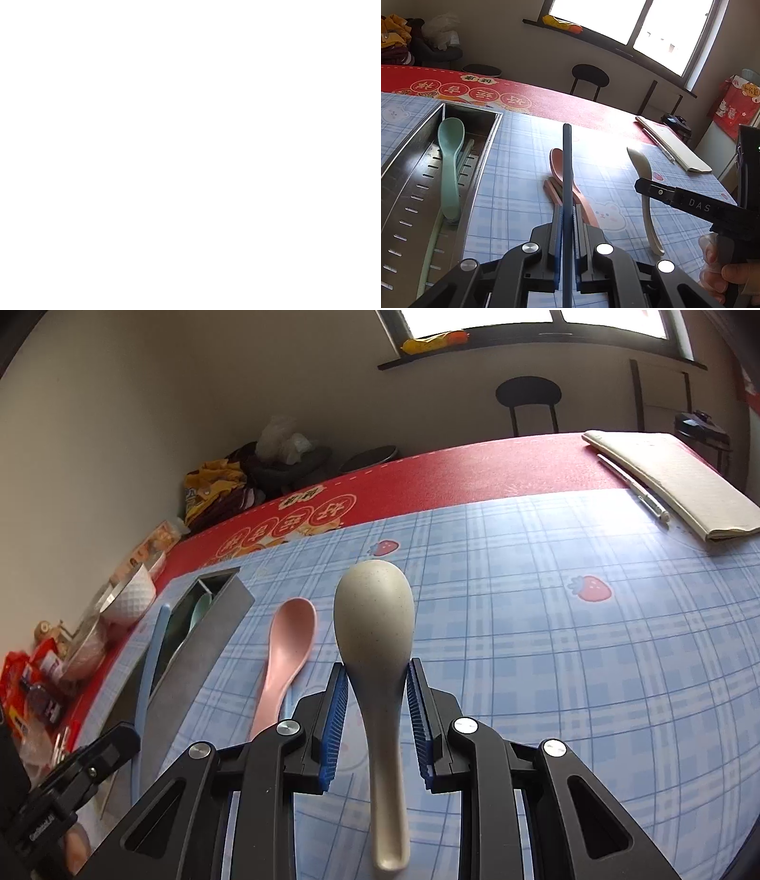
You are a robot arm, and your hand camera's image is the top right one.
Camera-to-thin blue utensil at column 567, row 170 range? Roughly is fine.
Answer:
approx. 5 inches
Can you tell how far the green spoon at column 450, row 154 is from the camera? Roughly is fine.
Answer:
approx. 7 inches
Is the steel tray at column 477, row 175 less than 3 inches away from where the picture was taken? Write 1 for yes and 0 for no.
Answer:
0
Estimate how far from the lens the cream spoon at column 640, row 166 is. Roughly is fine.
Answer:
approx. 8 inches
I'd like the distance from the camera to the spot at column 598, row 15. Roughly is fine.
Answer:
approx. 46 inches
